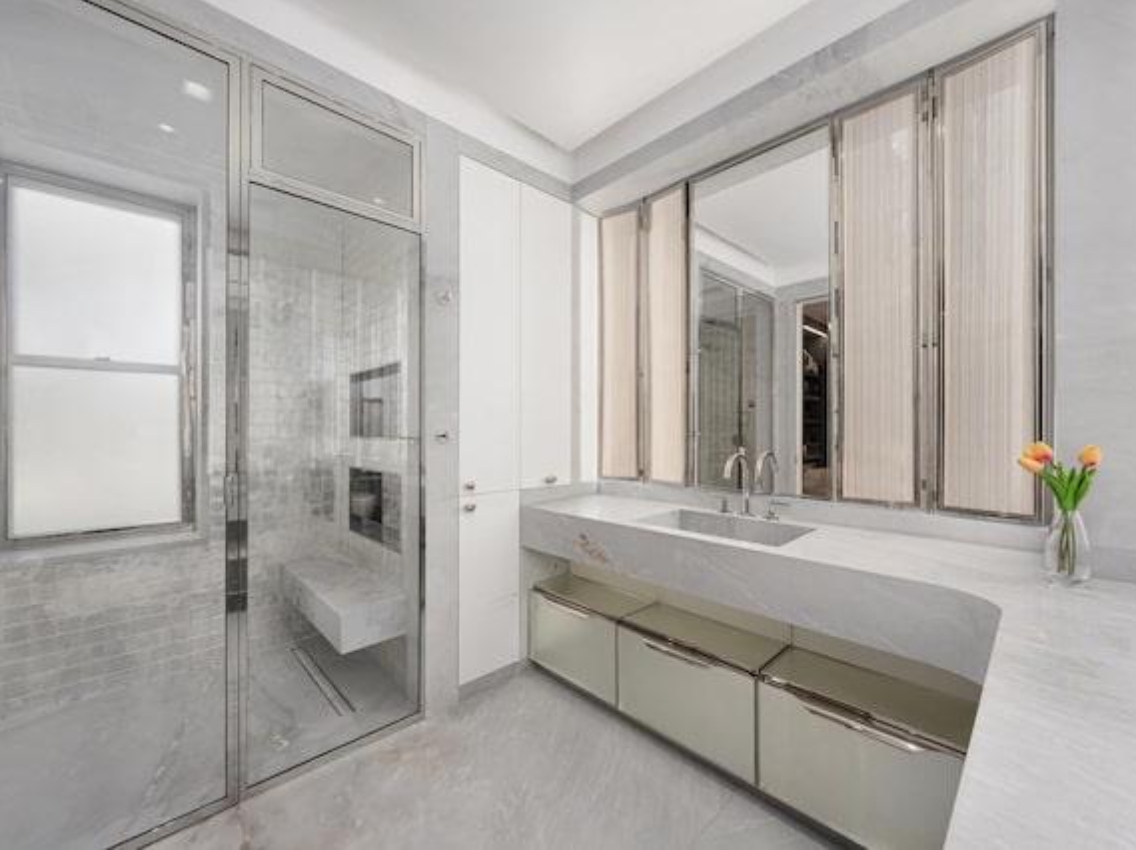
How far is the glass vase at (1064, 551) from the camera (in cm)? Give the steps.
Edges: (1065, 512), (1068, 583)
Real size ≈ 18.1 cm
Size in pixels = √((1068 − 1065)² + (583 − 512)²) = 71 px
Focal length ≈ 500 px
Depth = focal length × real size / size in pixels = 500 × 18.1 / 71 = 127.5 cm
